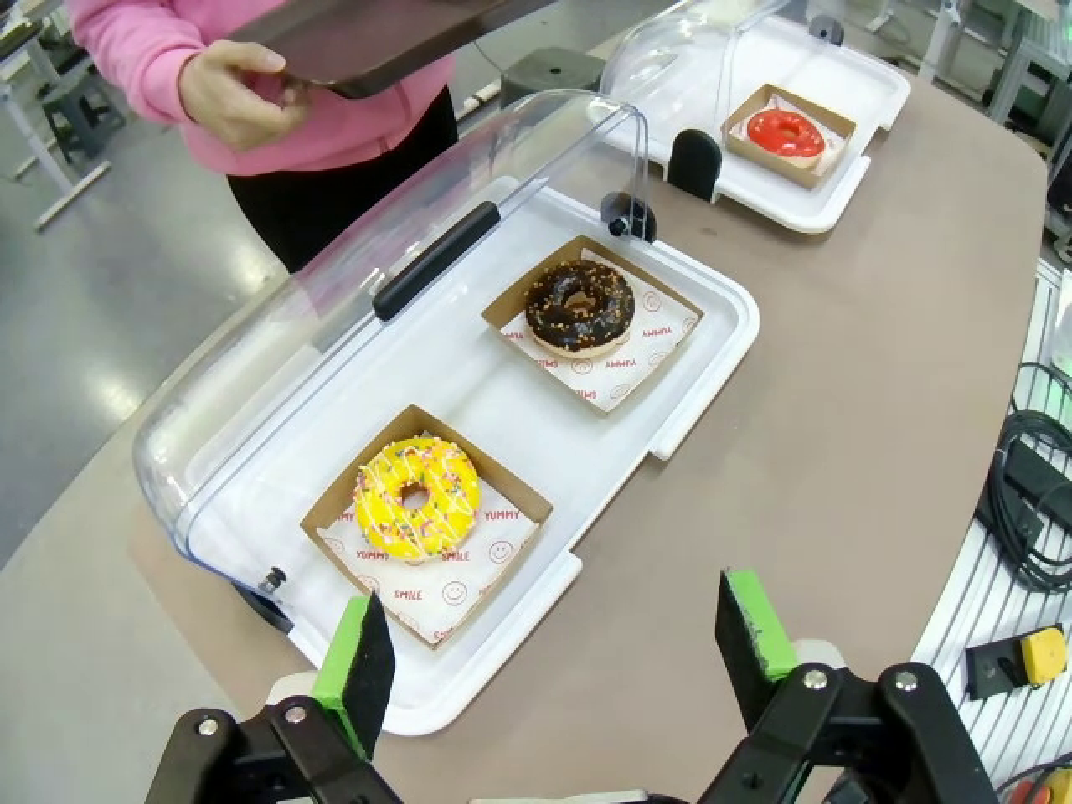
> How wide is the dark chocolate donut at (575, 327) where the fingers would close on it? Tell me briefly.
My estimate is 90 mm.
> Let's figure out how wide the yellow-iced donut at (411, 468) is. Tell me briefly.
It measures about 92 mm.
> What's the z-distance of the dark chocolate donut at (575, 327) from the camera? Tell me briefly.
Looks like 491 mm.
